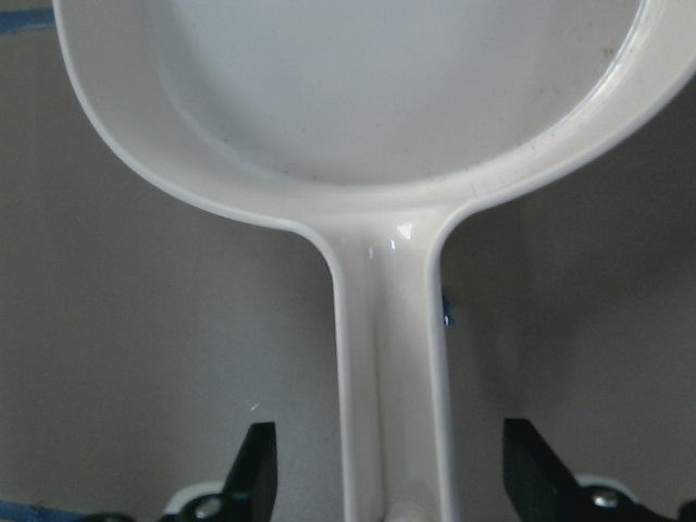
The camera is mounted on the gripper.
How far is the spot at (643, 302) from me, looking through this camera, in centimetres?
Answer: 19.8 centimeters
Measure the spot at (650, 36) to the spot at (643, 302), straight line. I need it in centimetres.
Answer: 9.8 centimeters
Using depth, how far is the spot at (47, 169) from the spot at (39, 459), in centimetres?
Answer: 15.3 centimeters
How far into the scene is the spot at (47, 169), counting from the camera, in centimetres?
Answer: 25.4 centimeters
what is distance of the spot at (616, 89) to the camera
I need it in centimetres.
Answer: 17.8 centimeters
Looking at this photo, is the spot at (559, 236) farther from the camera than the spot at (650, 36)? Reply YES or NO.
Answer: YES
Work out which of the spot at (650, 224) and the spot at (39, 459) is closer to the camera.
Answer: the spot at (650, 224)
